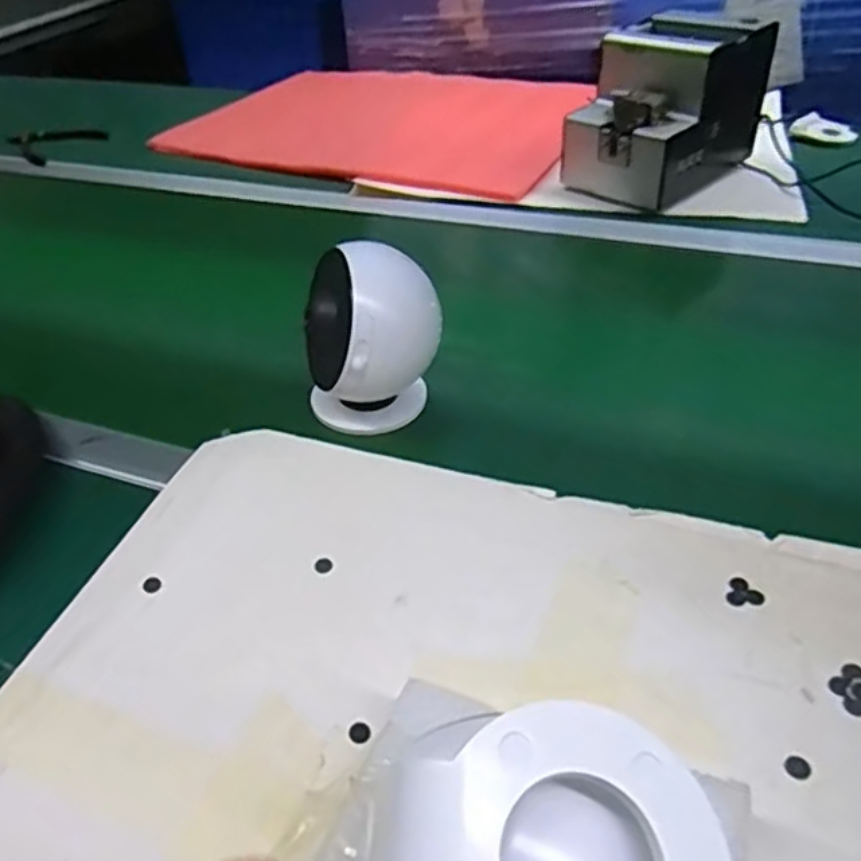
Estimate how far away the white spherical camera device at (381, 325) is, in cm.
52.0
